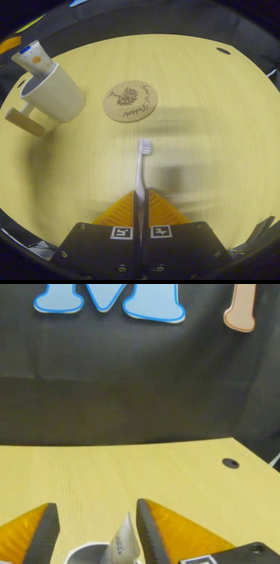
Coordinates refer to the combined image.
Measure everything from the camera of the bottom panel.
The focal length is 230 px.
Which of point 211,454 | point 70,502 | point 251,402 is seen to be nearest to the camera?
point 70,502

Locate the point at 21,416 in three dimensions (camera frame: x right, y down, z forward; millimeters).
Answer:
(-316, -20, 539)

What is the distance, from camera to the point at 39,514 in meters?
0.118

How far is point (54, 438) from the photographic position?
0.595 metres

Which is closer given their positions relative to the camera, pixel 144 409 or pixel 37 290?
pixel 37 290

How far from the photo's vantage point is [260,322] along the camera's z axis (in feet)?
2.133

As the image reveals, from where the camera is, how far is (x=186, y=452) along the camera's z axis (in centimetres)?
64.8

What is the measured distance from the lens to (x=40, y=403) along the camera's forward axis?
1.782 feet

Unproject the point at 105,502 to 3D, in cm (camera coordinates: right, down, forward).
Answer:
(-6.0, 17.1, 40.0)

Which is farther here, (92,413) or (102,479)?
(92,413)

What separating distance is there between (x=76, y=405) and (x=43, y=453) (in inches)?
6.76

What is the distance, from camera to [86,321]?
0.497m

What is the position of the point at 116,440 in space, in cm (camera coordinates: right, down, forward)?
(-7.0, 5.8, 66.0)

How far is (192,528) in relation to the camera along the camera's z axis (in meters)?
0.113

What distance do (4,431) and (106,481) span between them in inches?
13.17

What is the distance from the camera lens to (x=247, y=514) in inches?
16.76

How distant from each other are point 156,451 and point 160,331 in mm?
379

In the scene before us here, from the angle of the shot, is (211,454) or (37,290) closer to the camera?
(37,290)

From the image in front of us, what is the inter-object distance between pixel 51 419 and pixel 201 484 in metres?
0.432

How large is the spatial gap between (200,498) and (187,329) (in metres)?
0.507

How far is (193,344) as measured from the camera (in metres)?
0.613

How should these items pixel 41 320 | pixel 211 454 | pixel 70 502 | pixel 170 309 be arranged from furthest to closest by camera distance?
1. pixel 211 454
2. pixel 170 309
3. pixel 41 320
4. pixel 70 502

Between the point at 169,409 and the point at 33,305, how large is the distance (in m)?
0.509
